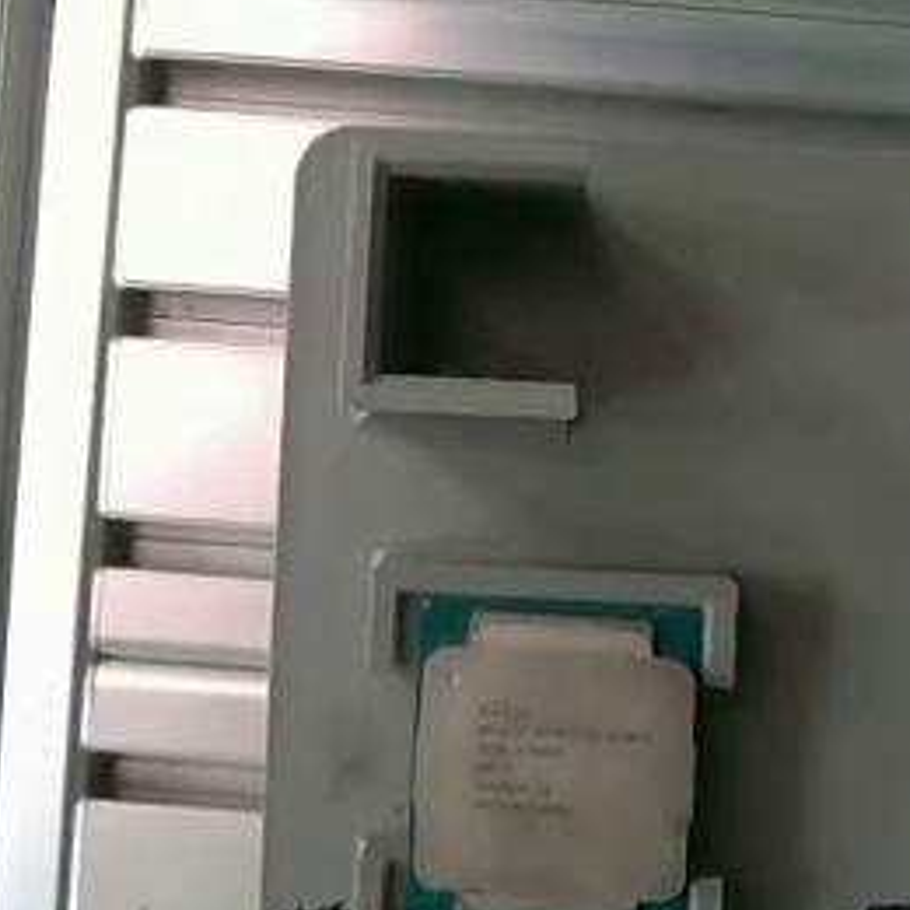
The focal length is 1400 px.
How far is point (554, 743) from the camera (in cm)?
21.6
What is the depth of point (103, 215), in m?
0.24
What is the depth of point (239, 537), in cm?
24.0
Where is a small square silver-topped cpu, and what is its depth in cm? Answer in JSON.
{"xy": [554, 722], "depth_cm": 21.7}
